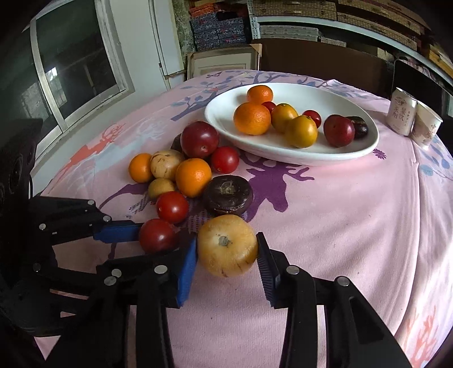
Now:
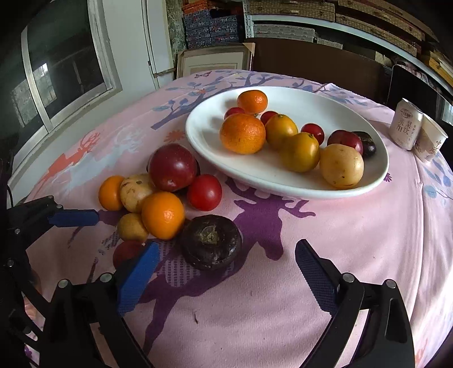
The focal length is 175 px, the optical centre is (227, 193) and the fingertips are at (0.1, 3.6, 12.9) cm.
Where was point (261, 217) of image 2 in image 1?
[268, 180]
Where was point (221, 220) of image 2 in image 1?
[237, 178]
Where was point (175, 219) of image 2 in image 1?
[204, 178]
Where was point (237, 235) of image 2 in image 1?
[249, 188]
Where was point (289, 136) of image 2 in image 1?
[290, 119]
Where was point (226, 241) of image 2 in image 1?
[241, 192]
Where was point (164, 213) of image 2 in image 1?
[196, 173]
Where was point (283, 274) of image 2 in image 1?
[288, 222]
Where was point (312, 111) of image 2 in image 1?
[312, 102]
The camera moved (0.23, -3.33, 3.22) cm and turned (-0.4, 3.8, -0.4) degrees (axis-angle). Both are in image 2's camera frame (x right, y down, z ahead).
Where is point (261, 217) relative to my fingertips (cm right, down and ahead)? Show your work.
Same point in image 1: (268, 180)
Lens distortion: small
Corrected for the turn = (268, 180) rotated by (0.4, -3.8, 0.4) degrees = (256, 179)
Shift in y = 179 - 217 = -38 px
Pixels from centre = 179 - 193 = -14 px
Depth = (focal length * move down - pixels from centre * move ahead) / shift = (175 * (-3.33) - (-14) * 3.22) / (-38) = (-582.75 - (-45.08)) / (-38) = -537.67 / (-38) = 14.1 cm
Right of the camera = (x - centre x) * depth / focal length = (261 - 227) * 14.1 / 175 = 2.7 cm
Down from the camera = (y - centre y) * depth / focal length = (217 - 193) * 14.1 / 175 = 1.9 cm
Offset = (right, down, depth) - fingertips = (2.7, 1.9, 14.1) - (0.1, 3.6, 12.9) = (2.6, -1.7, 1.2) cm
Would closing now pinch that exact spot? no
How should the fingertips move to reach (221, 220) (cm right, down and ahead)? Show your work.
Same point in image 1: (237, 178)
Lens distortion: small
Corrected for the turn = (237, 178) rotated by (0.4, -3.8, 0.4) degrees = (225, 177)
Shift in y = 177 - 220 = -43 px
Pixels from centre = 177 - 193 = -16 px
Depth = (focal length * move down - pixels from centre * move ahead) / shift = (175 * (-3.33) - (-16) * 3.22) / (-43) = (-582.75 - (-51.52)) / (-43) = -531.23 / (-43) = 12.4 cm
Right of the camera = (x - centre x) * depth / focal length = (221 - 227) * 12.4 / 175 = -0.4 cm
Down from the camera = (y - centre y) * depth / focal length = (220 - 193) * 12.4 / 175 = 1.9 cm
Offset = (right, down, depth) - fingertips = (-0.4, 1.9, 12.4) - (0.1, 3.6, 12.9) = (-0.5, -1.7, -0.5) cm
Would closing now pinch that exact spot? maybe
